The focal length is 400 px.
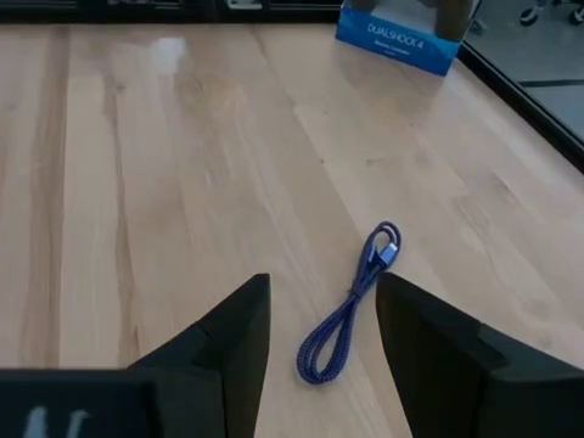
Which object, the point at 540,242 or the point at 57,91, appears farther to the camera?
the point at 57,91

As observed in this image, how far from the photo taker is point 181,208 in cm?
32.8

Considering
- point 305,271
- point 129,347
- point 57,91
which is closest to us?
point 129,347

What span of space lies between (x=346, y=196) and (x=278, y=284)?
11.7 cm

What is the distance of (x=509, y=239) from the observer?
0.366m

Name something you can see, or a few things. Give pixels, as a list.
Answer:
- cable (349, 303)

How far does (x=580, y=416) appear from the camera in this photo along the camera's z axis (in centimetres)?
4.2

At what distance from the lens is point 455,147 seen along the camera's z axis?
445 mm

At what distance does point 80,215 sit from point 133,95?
0.169 m

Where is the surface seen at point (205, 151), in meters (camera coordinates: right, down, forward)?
(-0.084, -0.065, 0.378)

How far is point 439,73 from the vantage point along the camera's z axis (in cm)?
54.9

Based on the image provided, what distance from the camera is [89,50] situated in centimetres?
46.2

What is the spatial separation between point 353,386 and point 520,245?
0.216 metres

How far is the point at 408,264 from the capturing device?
32.9cm

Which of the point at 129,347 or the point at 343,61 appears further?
the point at 343,61

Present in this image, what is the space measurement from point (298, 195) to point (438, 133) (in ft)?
0.673

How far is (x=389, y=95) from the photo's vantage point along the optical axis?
49.6 cm

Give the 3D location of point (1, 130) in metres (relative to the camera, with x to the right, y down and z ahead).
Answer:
(-0.267, -0.081, 0.355)
